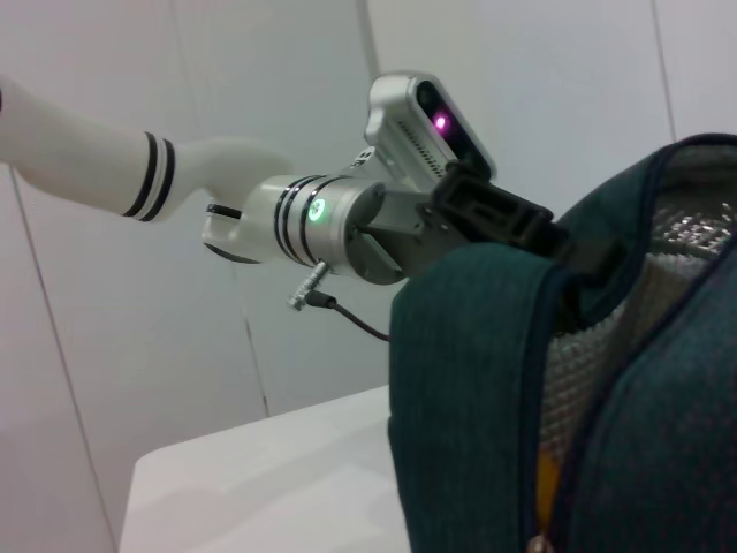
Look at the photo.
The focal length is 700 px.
**Which sits further from the lens, point (220, 372) or point (295, 197)?**
Point (220, 372)

**Range to point (175, 44)?**
1.33m

**What's the range from the camera to point (174, 285)?**
1.42m

**I want to know how far point (146, 247) is from the camera.**
1.40m

**what is the distance from camera to point (150, 283) minus the distance to point (347, 262)**
1.04m

